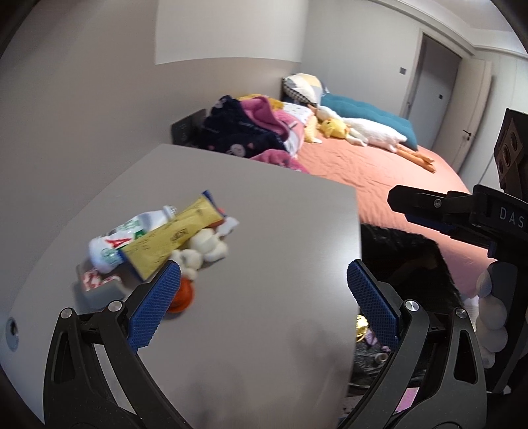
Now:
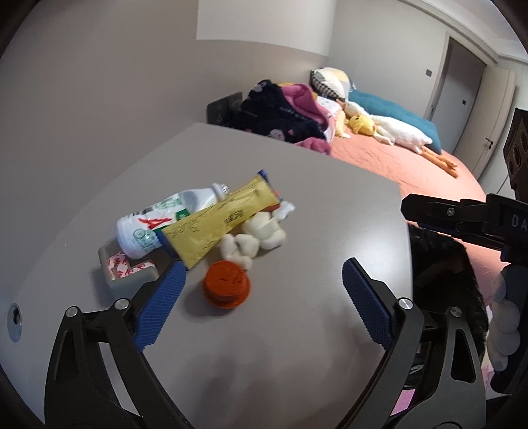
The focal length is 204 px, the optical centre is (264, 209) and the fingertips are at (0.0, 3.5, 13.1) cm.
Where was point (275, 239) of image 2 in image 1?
[217, 252]
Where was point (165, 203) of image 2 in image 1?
[127, 225]
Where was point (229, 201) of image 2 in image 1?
[174, 221]
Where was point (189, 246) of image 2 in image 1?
[143, 261]
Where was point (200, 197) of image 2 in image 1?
[153, 219]
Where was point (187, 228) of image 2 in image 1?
[141, 246]
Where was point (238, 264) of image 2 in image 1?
[183, 276]
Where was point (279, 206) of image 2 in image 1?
[223, 222]
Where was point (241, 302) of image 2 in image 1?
[185, 307]
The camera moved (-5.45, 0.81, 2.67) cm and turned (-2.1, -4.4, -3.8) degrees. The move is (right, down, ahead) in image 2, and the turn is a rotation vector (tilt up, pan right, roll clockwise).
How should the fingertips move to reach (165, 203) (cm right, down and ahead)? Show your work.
In image 1: (127, 225)
Lens distortion: too large to triangulate
Depth: about 22.2 cm
Right of the camera: about -11.7 cm
Down from the camera: about -0.8 cm
From the fingertips = (right, down, depth) - fingertips = (-11.7, -0.8, 22.2) - (0.0, 3.5, 13.1) = (-11.7, -4.3, 9.1) cm
Between the fingers? no
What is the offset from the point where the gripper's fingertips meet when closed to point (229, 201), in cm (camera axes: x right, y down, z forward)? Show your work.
In image 1: (174, 221)
Lens distortion: too large to triangulate
Depth: about 21.0 cm
Right of the camera = (x - centre x) * depth / focal length = (229 - 264) * 21.0 / 204 = -3.6 cm
Down from the camera = (y - centre y) * depth / focal length = (201 - 209) * 21.0 / 204 = -0.8 cm
From the fingertips = (right, down, depth) - fingertips = (-3.6, -0.8, 21.0) - (0.0, 3.5, 13.1) = (-3.6, -4.3, 7.9) cm
Between the fingers? no
